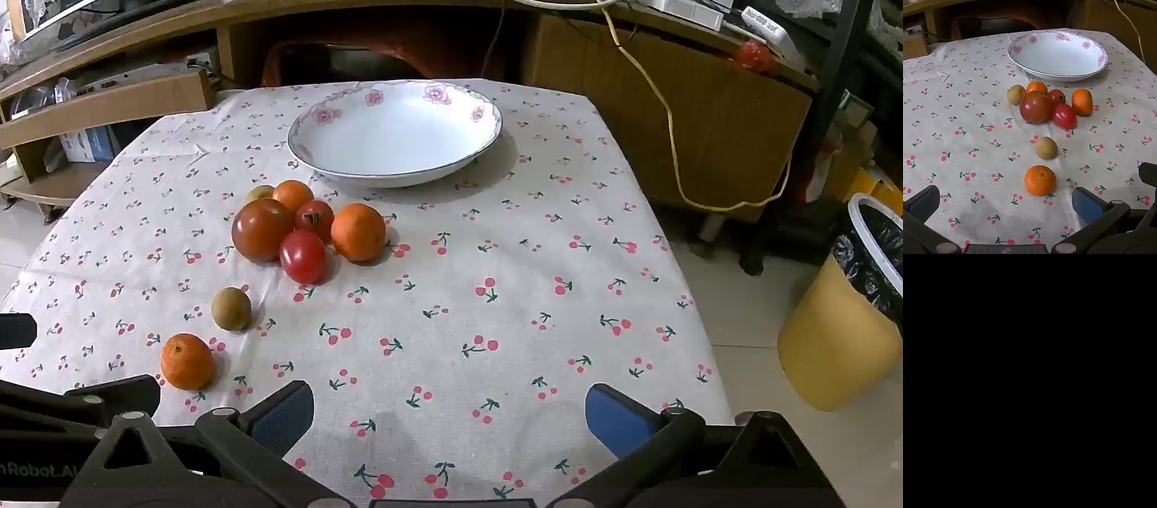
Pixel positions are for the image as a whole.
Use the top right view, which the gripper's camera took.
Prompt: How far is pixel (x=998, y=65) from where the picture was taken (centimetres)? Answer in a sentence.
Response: Along the camera's viewing axis, pixel (x=998, y=65) is 37.4 cm out.

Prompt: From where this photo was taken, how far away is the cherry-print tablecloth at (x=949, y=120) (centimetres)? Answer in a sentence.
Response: The camera is separated from the cherry-print tablecloth at (x=949, y=120) by 27.4 cm.

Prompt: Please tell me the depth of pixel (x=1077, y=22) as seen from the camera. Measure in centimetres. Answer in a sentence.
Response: The depth of pixel (x=1077, y=22) is 55.2 cm.

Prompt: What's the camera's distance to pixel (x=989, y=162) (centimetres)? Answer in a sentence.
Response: Looking through the camera, pixel (x=989, y=162) is about 22.8 cm away.

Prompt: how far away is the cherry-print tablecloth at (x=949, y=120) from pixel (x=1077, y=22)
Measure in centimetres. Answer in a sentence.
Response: The actual distance between pixel (x=1077, y=22) and the cherry-print tablecloth at (x=949, y=120) is close to 49.4 cm.

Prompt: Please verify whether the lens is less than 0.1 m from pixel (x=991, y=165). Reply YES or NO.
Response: NO.

